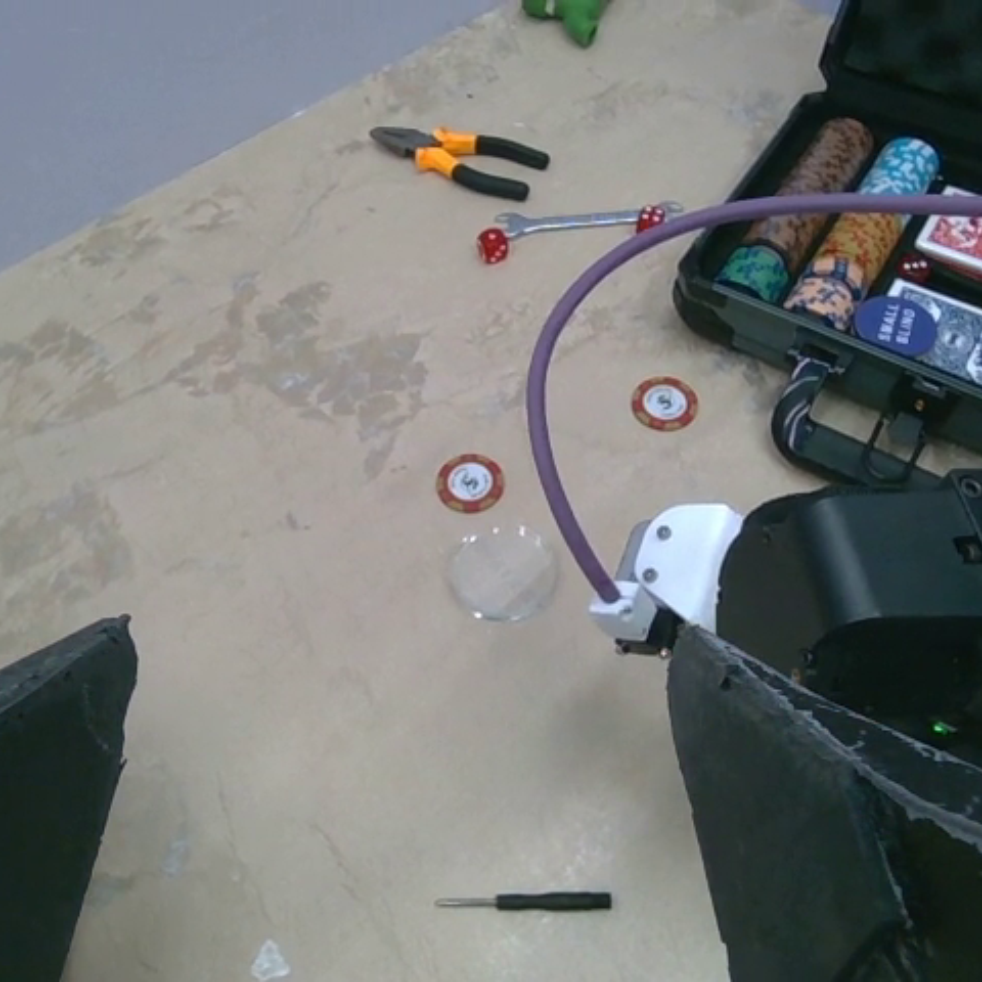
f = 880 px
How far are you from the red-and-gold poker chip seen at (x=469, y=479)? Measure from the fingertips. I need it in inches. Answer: 14.9 inches
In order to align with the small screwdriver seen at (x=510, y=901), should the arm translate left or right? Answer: right
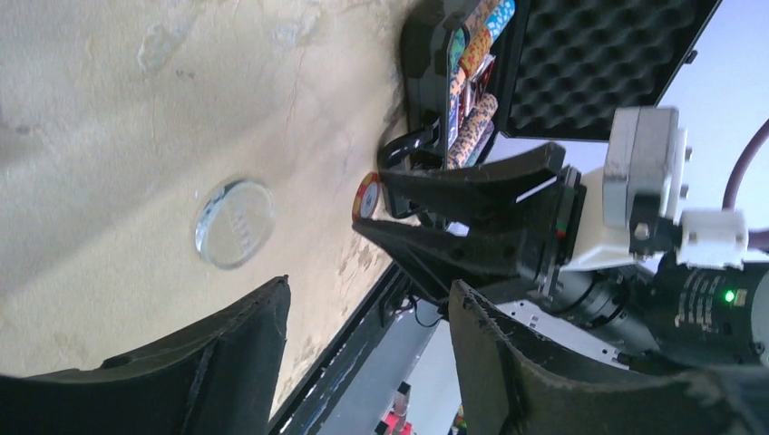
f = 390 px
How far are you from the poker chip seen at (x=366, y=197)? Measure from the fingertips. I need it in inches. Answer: 5.1 inches
